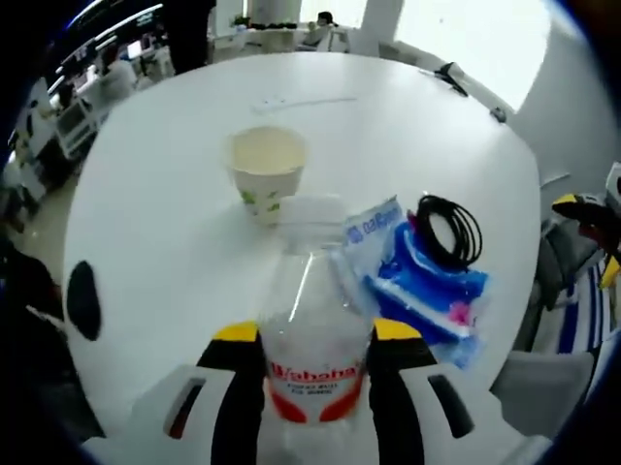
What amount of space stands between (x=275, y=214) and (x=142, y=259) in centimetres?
16.5

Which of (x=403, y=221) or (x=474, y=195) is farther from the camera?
(x=474, y=195)

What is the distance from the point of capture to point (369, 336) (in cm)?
8.4

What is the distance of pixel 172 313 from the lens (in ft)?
0.489

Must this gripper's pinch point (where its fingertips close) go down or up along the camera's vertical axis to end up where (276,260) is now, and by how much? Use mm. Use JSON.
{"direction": "up", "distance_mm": 23}

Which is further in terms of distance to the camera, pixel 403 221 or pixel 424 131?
pixel 424 131

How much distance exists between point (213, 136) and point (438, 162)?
39.7cm

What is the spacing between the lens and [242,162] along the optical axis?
0.153m

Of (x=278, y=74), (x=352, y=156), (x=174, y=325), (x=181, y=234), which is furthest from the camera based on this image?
(x=278, y=74)

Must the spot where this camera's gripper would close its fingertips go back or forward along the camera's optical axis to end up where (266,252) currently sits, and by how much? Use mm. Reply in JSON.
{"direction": "forward", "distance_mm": 71}

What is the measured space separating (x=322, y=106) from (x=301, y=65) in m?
0.370

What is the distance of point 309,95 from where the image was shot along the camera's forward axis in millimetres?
388

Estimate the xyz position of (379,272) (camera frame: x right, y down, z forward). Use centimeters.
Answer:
(5.4, 3.5, 17.1)

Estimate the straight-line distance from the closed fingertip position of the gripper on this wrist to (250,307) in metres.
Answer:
0.072

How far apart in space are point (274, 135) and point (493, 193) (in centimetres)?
44.5

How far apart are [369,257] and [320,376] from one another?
0.391ft

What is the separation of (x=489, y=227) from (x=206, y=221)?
16.57 inches

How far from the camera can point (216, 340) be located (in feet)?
0.262

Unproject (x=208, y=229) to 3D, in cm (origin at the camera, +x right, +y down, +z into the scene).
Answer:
(-11.7, -0.3, 19.9)

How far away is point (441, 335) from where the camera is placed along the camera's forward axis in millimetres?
151

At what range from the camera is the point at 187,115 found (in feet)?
1.026

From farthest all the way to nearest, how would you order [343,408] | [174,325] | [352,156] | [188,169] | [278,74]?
[278,74], [352,156], [188,169], [174,325], [343,408]

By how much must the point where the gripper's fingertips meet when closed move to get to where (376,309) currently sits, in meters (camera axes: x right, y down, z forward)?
(0.056, 0.019, 0.046)

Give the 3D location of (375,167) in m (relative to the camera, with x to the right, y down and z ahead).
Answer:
(0.085, -0.094, 0.282)

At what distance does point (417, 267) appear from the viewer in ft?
0.561

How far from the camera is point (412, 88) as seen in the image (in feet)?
1.924
